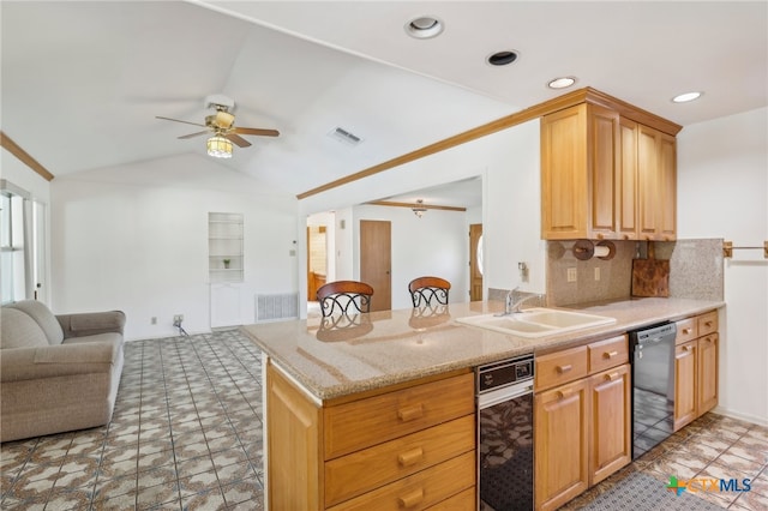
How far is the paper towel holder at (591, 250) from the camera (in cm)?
276.0
